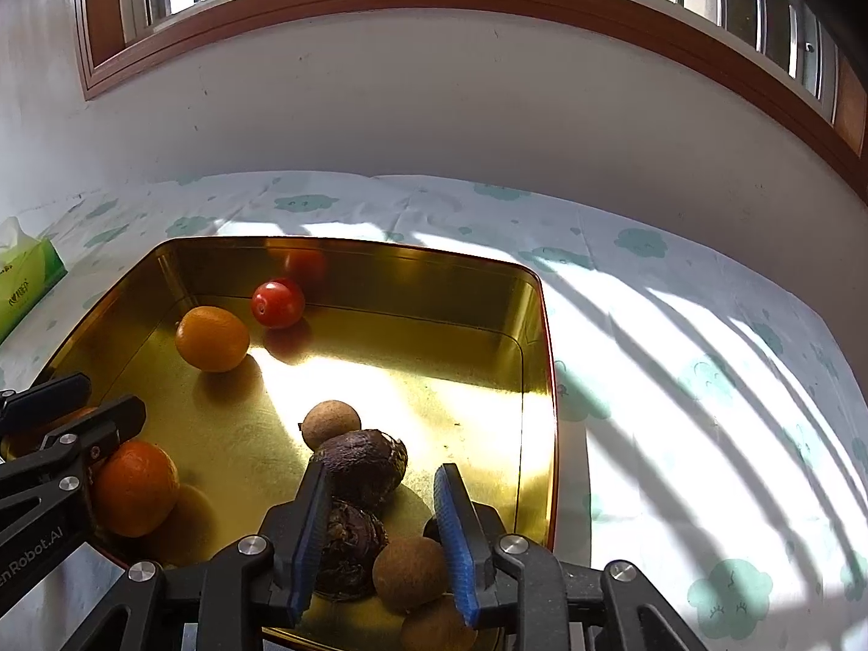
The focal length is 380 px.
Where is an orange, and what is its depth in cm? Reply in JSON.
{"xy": [212, 336], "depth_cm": 17.4}
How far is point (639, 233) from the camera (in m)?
0.300
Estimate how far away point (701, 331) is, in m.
0.212
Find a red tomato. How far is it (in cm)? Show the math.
Position in the image: (277, 300)
Endpoints: (277, 278), (277, 328)
Span in the image = 328 - 278 = 50 px
Real span ≈ 2.8 cm
Depth = focal length × real span / span in the image = 380 × 2.8 / 50 = 21.3 cm
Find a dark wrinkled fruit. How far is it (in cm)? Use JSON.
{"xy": [354, 534], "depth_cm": 11.6}
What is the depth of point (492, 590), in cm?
6.4
